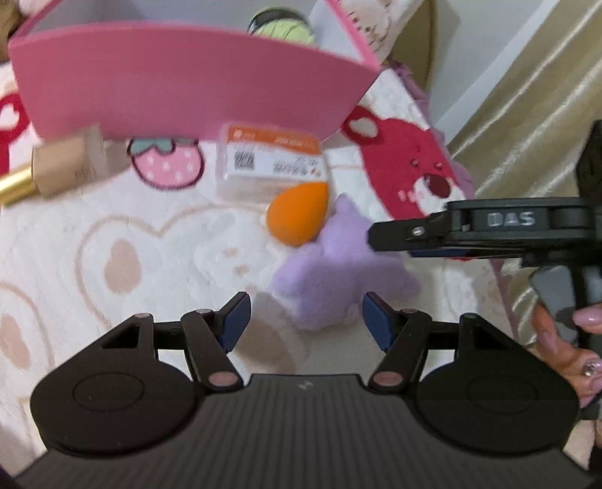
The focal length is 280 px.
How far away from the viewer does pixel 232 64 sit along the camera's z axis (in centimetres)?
15.6

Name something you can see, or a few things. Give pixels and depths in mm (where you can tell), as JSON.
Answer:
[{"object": "orange sponge", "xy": [297, 214], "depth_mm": 199}, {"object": "clear orange-labelled case", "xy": [269, 165]}, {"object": "gold cap", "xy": [17, 184]}, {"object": "pink box", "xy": [187, 82], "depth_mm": 160}, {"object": "purple plush", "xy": [331, 271]}, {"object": "beige curtain", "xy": [527, 94], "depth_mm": 426}]

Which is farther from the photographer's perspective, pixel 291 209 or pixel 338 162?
pixel 338 162

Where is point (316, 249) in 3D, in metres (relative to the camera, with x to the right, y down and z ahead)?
(0.006, 0.005, 0.201)

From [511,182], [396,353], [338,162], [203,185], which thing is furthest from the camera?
[511,182]

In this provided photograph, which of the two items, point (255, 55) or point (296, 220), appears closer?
point (255, 55)

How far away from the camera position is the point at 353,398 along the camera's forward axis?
0.056 m

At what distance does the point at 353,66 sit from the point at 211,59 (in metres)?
0.100

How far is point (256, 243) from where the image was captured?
0.204 m

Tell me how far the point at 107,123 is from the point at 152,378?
20.9 centimetres

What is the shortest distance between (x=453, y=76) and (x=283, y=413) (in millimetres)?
930

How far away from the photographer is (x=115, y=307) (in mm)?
151

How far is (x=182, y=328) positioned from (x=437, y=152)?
0.387 metres

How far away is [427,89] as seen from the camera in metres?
0.634

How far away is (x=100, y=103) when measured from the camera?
0.483ft

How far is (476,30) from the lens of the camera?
50.0 cm

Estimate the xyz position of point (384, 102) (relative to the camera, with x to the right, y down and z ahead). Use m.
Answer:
(0.111, -0.202, 0.360)

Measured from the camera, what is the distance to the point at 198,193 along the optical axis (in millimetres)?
201
